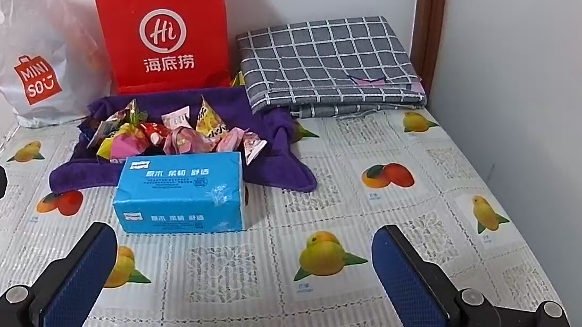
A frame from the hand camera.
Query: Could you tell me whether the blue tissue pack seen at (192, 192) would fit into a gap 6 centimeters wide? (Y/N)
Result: N.
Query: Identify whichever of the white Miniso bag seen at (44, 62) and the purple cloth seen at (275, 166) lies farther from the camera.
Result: The white Miniso bag.
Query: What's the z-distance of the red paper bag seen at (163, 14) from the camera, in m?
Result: 0.533 meters.
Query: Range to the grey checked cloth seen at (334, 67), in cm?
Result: 61.7 centimeters.
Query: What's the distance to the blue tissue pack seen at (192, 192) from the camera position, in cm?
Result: 36.9 centimeters.
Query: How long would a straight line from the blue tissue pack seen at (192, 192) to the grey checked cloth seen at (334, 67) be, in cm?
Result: 39.5 centimeters.
